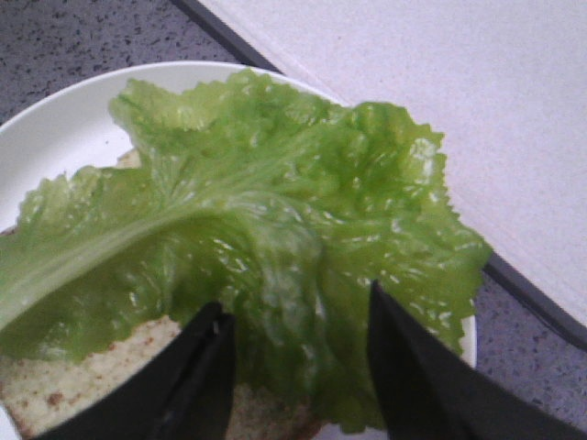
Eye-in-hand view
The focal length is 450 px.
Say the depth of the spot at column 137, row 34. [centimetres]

It's 20.3 cm away.

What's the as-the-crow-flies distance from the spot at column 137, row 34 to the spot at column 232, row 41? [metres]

Around 0.043 m.

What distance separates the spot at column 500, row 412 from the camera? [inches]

I'd say 2.6 in.

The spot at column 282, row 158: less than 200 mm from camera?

Yes

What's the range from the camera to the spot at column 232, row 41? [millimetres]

Close to 200 mm.

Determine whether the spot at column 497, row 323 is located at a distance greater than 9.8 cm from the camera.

Yes

